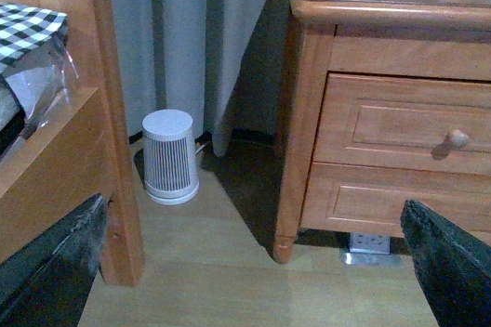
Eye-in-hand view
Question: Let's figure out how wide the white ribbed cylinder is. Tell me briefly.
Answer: Probably around 11.6 centimeters.

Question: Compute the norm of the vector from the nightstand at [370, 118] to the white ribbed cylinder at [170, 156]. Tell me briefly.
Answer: About 45.5 centimeters, straight-line.

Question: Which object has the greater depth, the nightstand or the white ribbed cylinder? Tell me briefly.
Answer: The white ribbed cylinder, I'd say.

